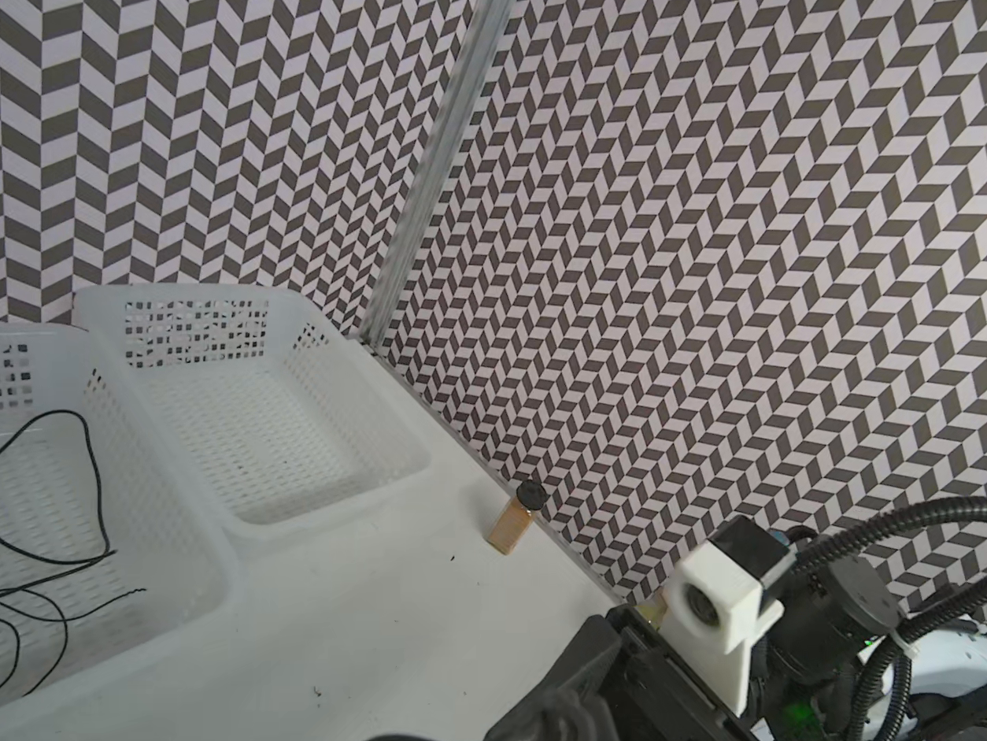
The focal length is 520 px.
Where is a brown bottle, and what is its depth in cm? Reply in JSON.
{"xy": [523, 506], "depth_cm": 71.4}
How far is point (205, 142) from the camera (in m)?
0.560
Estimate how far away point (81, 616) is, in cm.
46.4
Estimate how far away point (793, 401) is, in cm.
67.5
